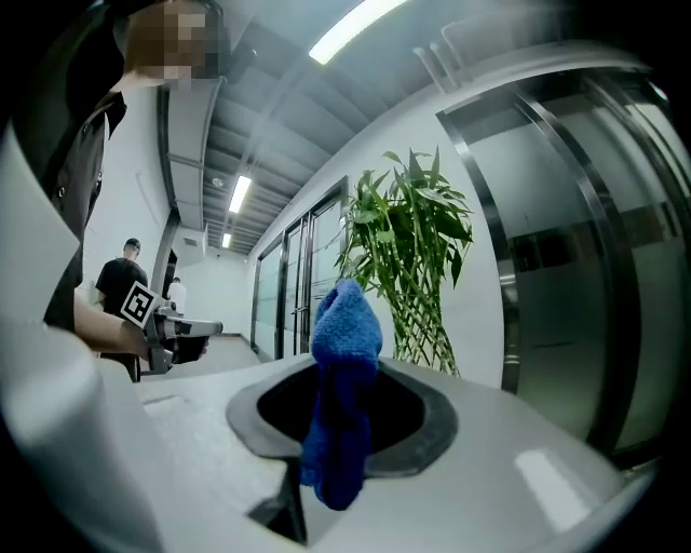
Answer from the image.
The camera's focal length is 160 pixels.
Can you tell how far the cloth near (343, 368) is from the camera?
It's 0.07 m away.
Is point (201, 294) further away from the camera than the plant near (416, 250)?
yes
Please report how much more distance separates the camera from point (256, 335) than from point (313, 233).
I'd say 1.55 m.
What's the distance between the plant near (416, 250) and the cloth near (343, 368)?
Straight line: 0.55 m.
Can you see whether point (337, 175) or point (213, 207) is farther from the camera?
The farther one is point (213, 207).
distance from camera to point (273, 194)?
Approximately 3.11 m.
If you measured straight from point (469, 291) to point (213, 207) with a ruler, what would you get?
Somewhere around 4.98 m.
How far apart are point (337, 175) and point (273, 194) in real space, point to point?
The distance is about 1.85 m.
